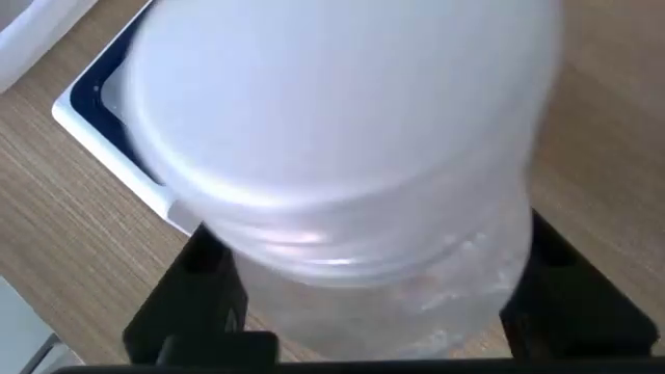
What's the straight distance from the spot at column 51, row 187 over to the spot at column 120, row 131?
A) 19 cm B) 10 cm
B)

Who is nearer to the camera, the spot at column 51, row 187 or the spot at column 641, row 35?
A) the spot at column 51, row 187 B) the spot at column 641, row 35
A)

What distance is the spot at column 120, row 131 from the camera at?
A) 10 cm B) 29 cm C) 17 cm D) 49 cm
C)

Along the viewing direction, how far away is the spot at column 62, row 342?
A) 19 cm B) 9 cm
A)

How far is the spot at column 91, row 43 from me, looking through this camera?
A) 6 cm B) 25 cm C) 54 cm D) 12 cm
B)

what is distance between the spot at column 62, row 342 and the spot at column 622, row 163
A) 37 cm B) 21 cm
A)

